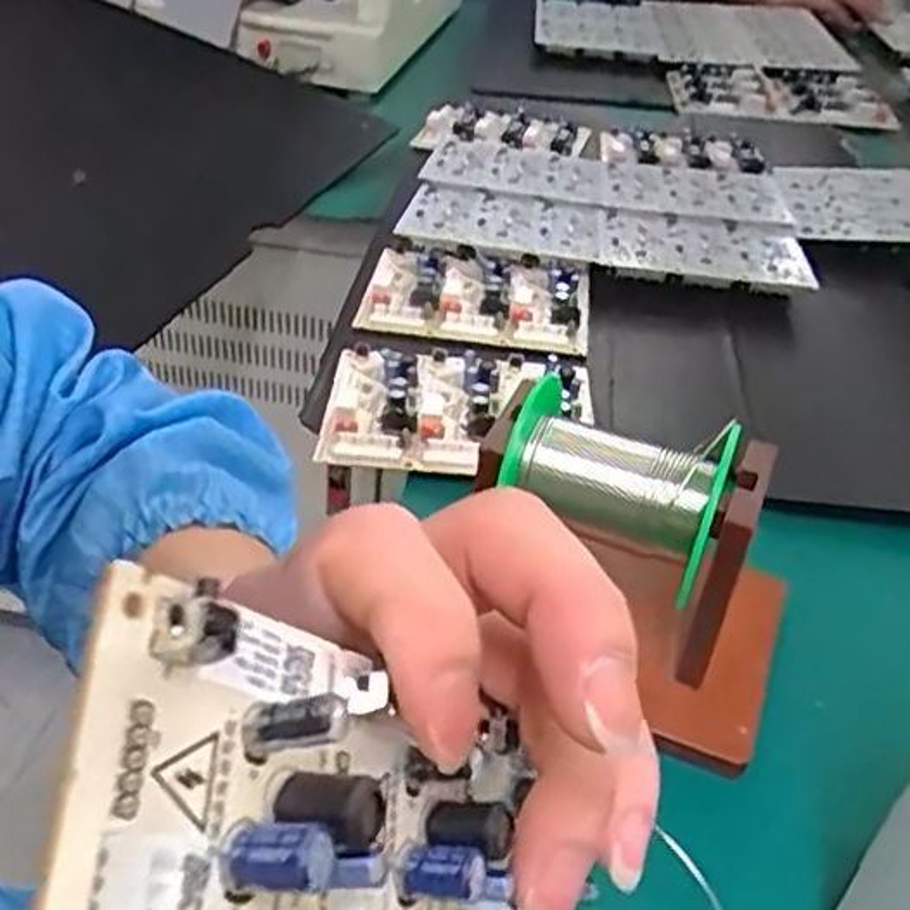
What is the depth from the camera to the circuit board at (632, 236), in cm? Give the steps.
Edge pixels: (401, 215), (812, 269)
Physical size across the line of sight: about 28.4 cm
Size in the image = sqrt((812 - 401)^2 + (269 - 215)^2) = 415 px
Focal length: about 960 px
Depth = focal length * physical size / size in the image = 960 * 28.4 / 415 = 65.7 cm
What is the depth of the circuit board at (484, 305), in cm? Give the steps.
Edge pixels: (367, 282), (588, 310)
Physical size across the line of sight: about 13.7 cm
Size in the image = sqrt((588 - 367)^2 + (310 - 282)^2) = 223 px
Depth = focal length * physical size / size in the image = 960 * 13.7 / 223 = 59.0 cm
